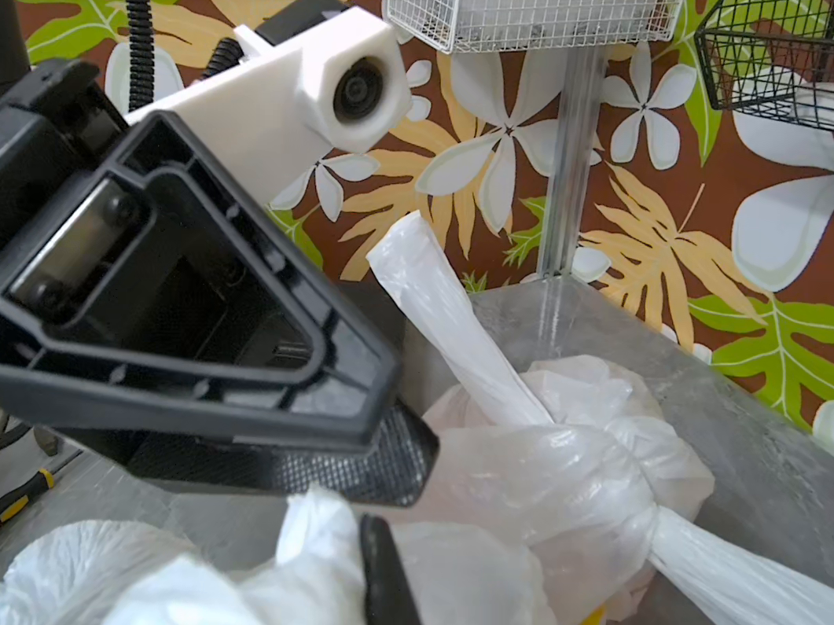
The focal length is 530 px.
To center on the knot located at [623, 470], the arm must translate right.
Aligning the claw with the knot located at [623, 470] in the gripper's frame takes 127 mm right and 113 mm down.
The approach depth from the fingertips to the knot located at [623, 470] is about 119 mm.
